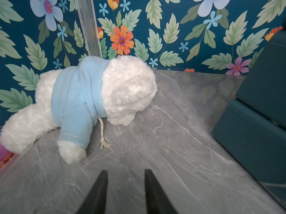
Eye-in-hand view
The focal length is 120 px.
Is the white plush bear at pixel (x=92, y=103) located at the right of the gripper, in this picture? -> nope
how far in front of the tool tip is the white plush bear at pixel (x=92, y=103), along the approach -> I'd say 10.8 cm.
